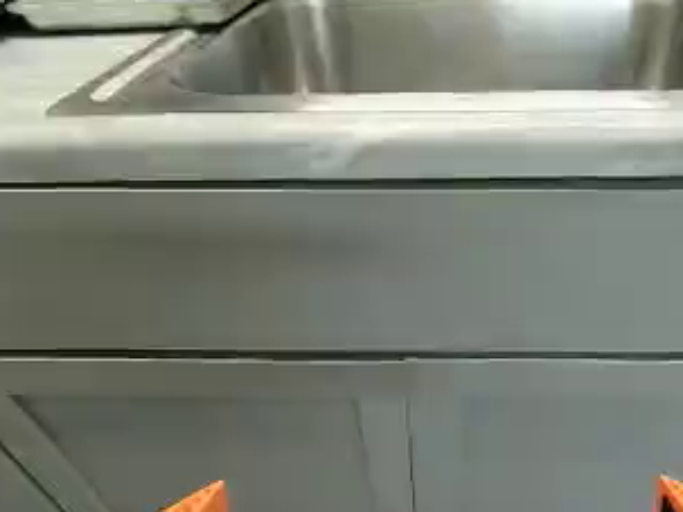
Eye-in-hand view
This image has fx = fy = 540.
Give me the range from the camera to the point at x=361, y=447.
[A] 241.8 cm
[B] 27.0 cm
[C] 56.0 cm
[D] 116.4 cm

C

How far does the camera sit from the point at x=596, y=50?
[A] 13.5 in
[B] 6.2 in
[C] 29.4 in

C

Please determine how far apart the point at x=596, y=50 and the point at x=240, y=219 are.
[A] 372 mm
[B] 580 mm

B

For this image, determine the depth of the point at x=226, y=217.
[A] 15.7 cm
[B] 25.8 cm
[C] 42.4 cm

C

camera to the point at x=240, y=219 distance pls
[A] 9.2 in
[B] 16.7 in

B

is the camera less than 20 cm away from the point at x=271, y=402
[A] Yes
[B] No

B

